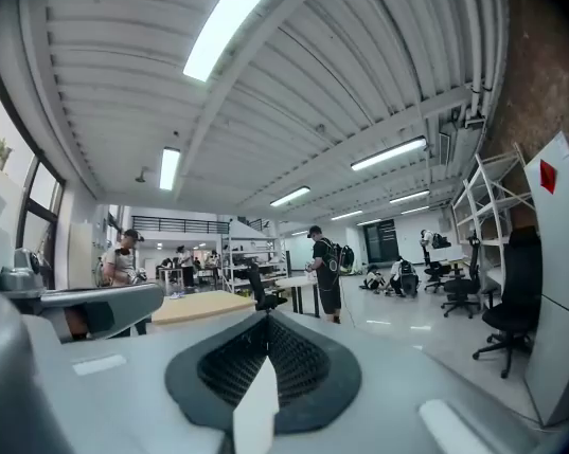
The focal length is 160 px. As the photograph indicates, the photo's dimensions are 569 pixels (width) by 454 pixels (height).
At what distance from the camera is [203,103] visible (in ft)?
4.097

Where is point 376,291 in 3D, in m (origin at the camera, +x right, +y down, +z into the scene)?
(2.168, 1.477, 3.322)

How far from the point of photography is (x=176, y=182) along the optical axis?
247.9 cm

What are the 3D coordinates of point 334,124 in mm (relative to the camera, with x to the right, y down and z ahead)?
(640, -1292, 1806)

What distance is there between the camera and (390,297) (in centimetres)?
280.2

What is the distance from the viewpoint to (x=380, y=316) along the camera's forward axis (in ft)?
6.900

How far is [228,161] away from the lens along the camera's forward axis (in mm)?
2305

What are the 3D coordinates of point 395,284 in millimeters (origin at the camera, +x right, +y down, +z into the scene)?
(2348, 1166, 2904)

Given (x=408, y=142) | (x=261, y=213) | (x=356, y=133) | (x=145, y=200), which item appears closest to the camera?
(x=408, y=142)

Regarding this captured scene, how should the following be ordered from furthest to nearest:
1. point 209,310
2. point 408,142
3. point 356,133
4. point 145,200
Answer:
point 145,200 → point 356,133 → point 408,142 → point 209,310

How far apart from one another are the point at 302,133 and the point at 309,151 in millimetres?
435

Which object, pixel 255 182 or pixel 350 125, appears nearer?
pixel 350 125

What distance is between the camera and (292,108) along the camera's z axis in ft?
4.993

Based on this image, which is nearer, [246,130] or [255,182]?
[246,130]

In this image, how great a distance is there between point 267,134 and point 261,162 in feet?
2.070

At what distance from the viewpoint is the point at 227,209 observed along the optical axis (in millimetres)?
4093

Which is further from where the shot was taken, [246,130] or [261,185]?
[261,185]

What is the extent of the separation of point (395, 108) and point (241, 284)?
4090 mm

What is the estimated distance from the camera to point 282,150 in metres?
2.261

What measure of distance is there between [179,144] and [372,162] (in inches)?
103.55

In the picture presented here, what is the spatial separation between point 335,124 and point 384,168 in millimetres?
1846

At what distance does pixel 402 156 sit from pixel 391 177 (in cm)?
66.3

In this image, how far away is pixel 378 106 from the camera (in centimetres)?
148.6
